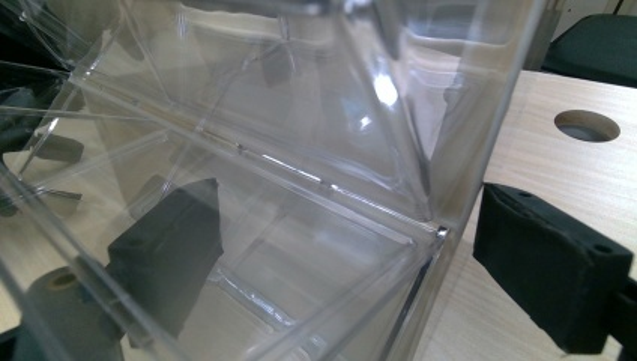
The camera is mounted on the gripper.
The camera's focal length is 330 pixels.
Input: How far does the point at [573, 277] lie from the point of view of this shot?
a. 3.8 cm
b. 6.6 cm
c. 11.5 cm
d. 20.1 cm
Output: b
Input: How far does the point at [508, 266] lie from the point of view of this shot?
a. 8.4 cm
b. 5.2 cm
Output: a
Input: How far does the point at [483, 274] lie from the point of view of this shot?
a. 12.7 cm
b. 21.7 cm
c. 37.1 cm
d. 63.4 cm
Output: b
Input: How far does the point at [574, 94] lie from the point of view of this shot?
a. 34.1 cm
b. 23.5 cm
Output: a
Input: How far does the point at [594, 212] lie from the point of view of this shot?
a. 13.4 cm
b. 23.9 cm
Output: b
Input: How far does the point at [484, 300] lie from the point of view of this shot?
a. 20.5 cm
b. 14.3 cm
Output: a
